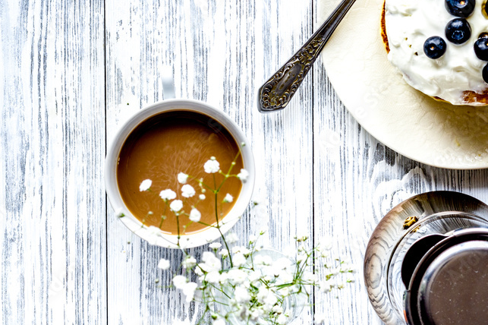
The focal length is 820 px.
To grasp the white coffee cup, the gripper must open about 0.096 meters.
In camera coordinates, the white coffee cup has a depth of 0.522 meters.
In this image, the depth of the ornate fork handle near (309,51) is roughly 0.542 meters.
